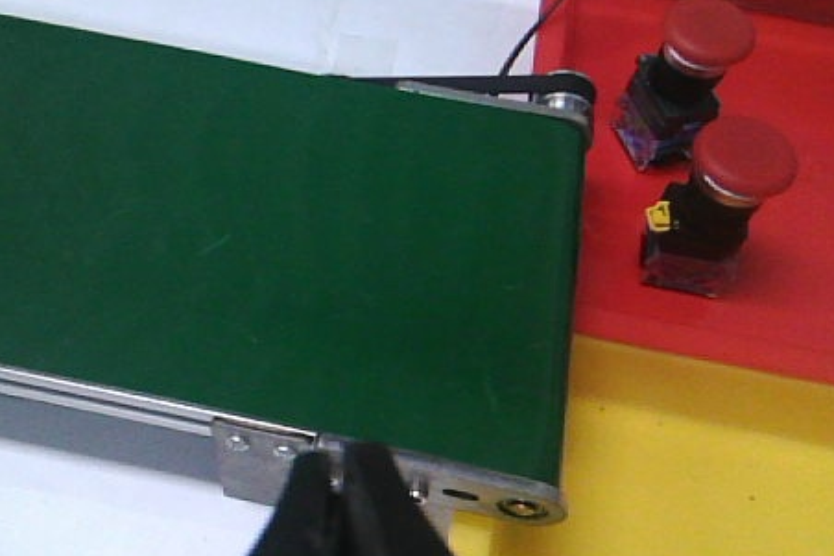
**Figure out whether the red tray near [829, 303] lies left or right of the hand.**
That's right.

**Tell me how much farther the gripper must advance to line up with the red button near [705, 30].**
Approx. 29 centimeters.

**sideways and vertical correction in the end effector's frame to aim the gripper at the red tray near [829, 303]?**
You'd move 21 centimeters right and 8 centimeters down.

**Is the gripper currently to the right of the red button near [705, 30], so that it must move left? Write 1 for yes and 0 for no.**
0

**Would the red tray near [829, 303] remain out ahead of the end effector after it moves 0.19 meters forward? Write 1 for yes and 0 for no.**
1

